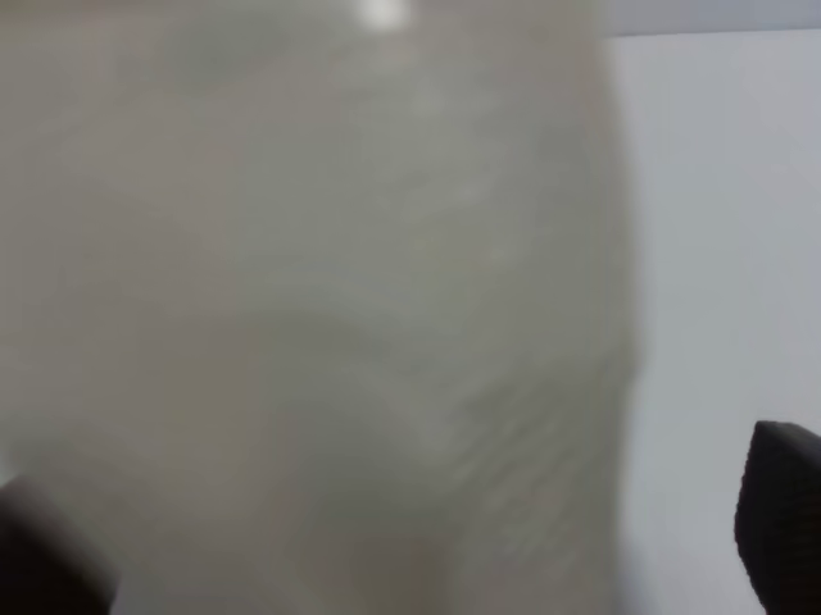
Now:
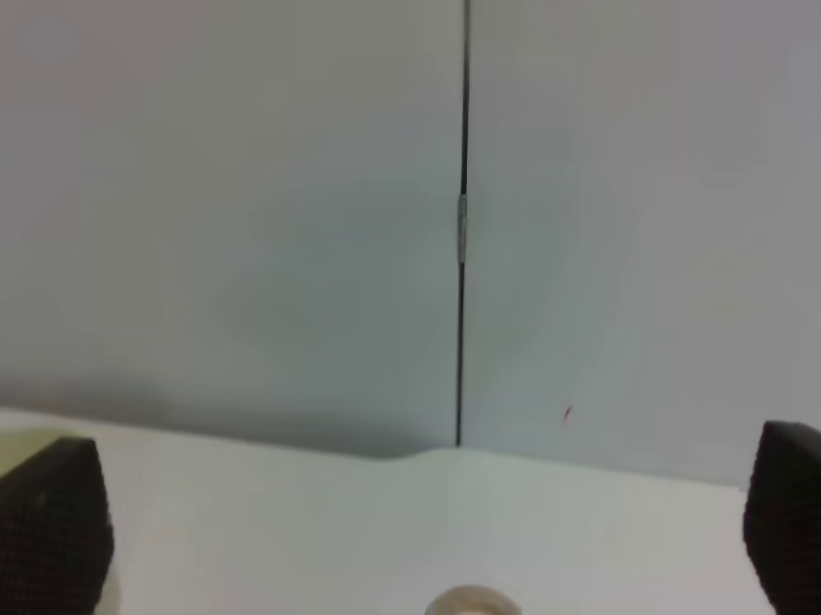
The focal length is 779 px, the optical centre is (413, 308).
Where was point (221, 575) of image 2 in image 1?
out of view
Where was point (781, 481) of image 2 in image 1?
on the gripper
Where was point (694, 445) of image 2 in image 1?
out of view
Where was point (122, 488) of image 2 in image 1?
out of view
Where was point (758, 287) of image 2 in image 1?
out of view
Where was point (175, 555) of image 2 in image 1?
out of view
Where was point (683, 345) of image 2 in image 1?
out of view
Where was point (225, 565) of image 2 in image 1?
out of view
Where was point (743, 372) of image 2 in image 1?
out of view
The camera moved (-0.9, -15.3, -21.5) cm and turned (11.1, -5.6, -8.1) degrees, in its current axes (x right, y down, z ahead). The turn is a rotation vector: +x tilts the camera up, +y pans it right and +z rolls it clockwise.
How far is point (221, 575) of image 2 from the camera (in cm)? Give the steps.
Same point in image 1: out of view, so can't triangulate
Depth ≈ 46.3 cm
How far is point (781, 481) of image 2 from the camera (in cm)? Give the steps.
Same point in image 1: it moves with the camera, so can't triangulate
Depth ≈ 11.4 cm
